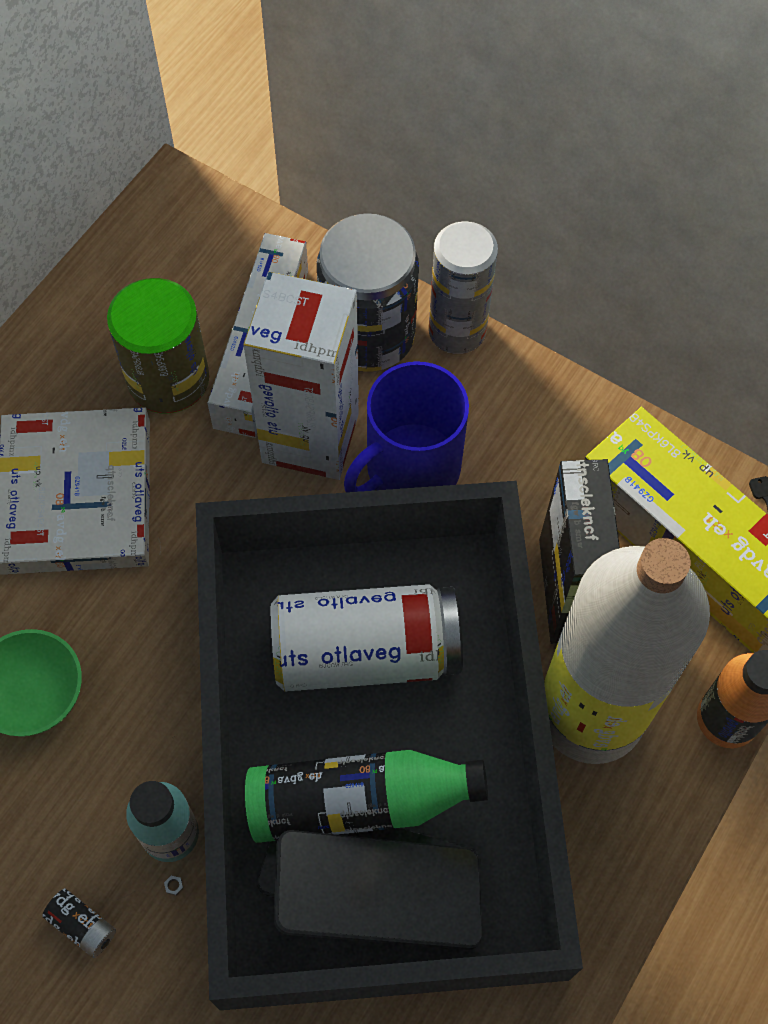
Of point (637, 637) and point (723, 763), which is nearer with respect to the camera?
point (637, 637)

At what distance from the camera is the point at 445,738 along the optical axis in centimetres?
111.1

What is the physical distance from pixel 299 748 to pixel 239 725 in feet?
0.171

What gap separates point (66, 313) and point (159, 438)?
160 millimetres

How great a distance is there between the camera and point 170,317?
115.0cm

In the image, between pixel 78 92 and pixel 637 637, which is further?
pixel 78 92

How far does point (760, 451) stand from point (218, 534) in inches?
27.96

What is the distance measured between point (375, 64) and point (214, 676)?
68.6 centimetres

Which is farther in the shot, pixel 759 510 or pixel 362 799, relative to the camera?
pixel 759 510

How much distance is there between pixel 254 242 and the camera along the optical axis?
131.6 cm

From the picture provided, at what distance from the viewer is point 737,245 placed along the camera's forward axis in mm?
1315

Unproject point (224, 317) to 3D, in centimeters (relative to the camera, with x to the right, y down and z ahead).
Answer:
(-14.7, -17.9, 128.0)

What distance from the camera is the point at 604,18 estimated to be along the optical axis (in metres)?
1.181

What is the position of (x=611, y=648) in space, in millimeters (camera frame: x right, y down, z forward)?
(146, 88, 893)

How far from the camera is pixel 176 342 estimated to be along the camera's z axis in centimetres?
114.3

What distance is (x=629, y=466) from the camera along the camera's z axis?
1.140 m

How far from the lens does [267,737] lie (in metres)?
1.110
